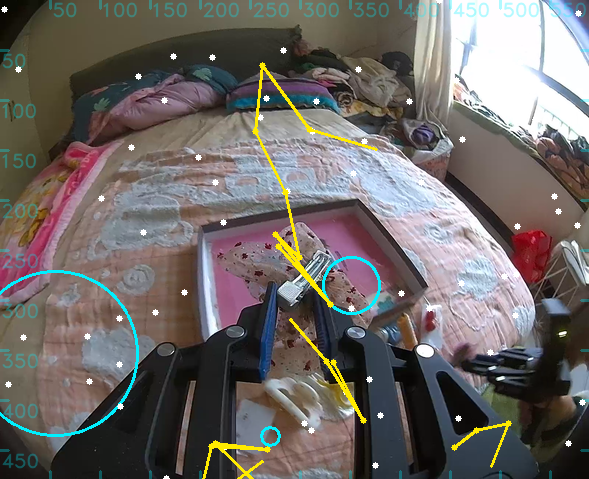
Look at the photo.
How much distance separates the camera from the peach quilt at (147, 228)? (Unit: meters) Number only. 0.395
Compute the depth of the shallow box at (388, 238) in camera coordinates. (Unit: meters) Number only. 0.365
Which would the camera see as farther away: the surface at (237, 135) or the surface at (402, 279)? surface at (237, 135)
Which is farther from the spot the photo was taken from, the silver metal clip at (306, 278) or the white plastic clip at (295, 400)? white plastic clip
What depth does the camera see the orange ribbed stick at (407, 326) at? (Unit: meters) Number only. 0.238
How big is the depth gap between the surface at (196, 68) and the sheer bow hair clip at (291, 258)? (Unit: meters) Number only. 0.793
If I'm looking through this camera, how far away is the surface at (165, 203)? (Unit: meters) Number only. 0.455
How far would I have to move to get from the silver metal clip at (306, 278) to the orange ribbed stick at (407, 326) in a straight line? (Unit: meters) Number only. 0.196
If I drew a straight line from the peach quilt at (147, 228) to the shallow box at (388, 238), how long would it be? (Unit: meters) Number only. 0.461
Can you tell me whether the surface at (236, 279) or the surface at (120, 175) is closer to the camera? surface at (236, 279)
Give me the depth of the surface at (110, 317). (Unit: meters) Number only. 0.251
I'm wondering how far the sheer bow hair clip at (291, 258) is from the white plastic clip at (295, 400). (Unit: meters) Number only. 0.172
